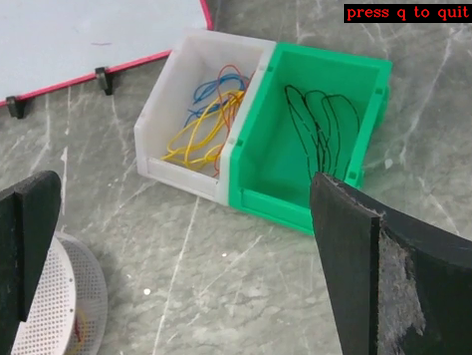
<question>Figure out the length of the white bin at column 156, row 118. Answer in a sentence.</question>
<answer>The longest visible dimension of the white bin at column 156, row 118 is 18.4 cm.</answer>
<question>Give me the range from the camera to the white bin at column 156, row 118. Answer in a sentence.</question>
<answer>Measured from the camera, the white bin at column 156, row 118 is 50.6 cm away.</answer>
